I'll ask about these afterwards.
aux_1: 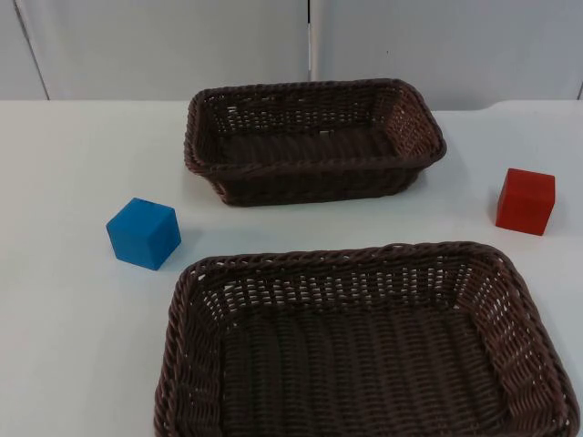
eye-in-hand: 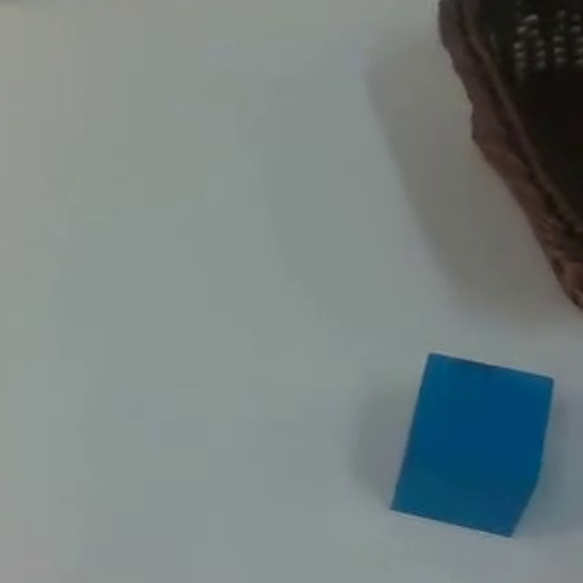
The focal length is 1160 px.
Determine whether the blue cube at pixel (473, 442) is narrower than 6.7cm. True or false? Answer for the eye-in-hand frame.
True.

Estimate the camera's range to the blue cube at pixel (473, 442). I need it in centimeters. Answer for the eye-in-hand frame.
Approx. 44.2cm.

